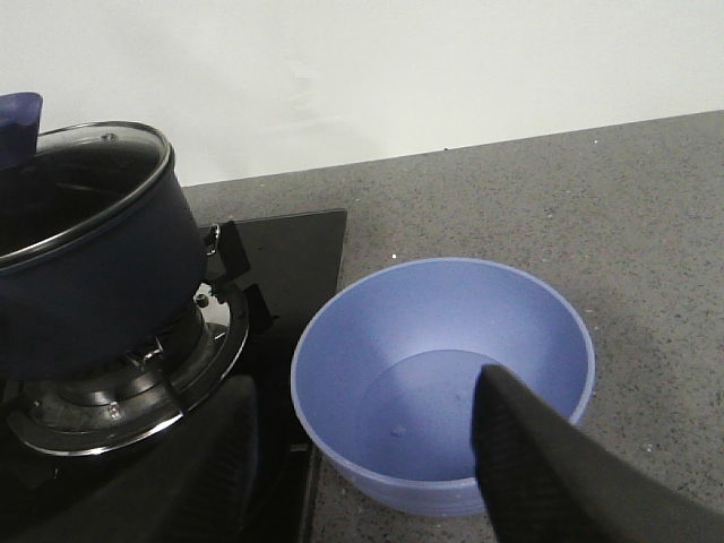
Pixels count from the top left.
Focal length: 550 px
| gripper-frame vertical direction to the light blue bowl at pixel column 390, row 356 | down |
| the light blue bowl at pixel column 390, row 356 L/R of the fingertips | right |
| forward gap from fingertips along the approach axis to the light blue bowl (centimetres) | 21.3 |
